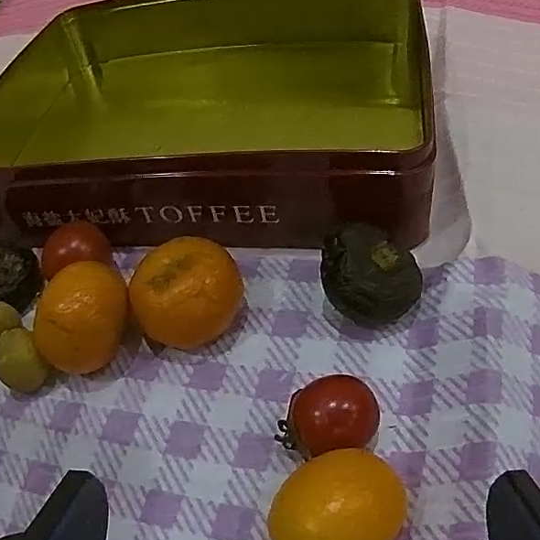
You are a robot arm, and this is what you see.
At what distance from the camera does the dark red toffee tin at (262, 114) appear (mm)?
297 millimeters.
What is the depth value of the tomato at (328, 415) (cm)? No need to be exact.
17 centimeters.
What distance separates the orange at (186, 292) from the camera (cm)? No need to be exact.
19 centimeters.
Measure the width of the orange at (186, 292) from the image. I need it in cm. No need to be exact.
4 centimeters.
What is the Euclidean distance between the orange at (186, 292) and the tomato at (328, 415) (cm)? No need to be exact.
7 centimeters.
